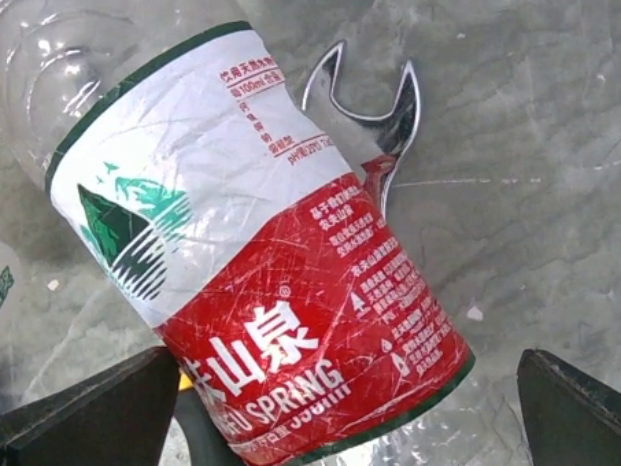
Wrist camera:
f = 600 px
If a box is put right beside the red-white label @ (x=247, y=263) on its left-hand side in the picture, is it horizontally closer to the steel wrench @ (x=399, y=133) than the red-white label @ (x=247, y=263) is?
No
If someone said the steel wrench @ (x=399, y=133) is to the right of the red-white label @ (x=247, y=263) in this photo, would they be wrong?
No
